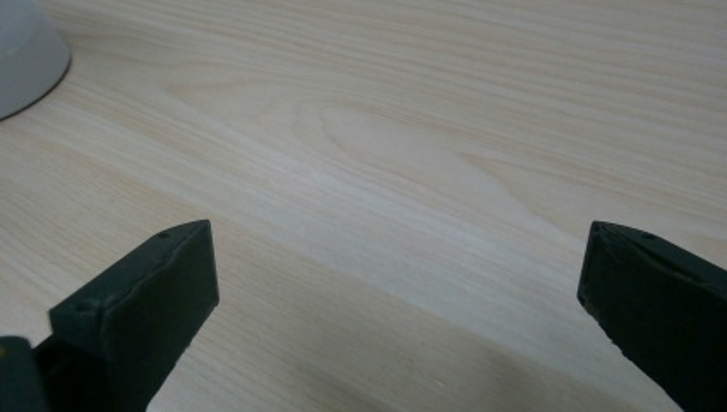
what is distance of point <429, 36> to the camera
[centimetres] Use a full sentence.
Along the camera's viewing axis, point <429, 36> is 20.7 centimetres out.
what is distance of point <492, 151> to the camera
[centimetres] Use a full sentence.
Along the camera's viewing axis, point <492, 151> is 15.7 centimetres out.
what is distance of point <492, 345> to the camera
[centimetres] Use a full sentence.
Along the camera's viewing axis, point <492, 345> is 11.5 centimetres out.
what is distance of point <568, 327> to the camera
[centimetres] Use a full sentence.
Along the camera's viewing axis, point <568, 327> is 11.8 centimetres out.
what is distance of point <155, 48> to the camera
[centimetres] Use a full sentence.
Along the camera's viewing axis, point <155, 48> is 21.7 centimetres out.
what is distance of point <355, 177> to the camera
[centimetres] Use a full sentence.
Along the camera's viewing axis, point <355, 177> is 15.3 centimetres out.
